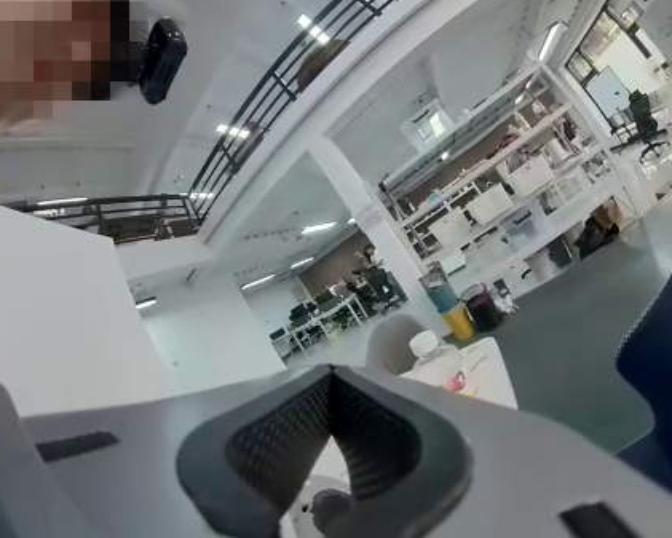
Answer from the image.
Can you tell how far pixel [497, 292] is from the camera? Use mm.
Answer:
It's about 2142 mm away.
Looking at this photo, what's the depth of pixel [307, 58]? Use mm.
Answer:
It's about 2178 mm away.
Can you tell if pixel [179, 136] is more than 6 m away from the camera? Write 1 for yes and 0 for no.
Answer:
0
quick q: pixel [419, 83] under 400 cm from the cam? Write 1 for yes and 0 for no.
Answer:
1
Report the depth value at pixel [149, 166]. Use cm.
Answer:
Estimated at 406.6 cm.
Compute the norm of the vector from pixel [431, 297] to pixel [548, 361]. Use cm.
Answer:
About 101.5 cm apart.
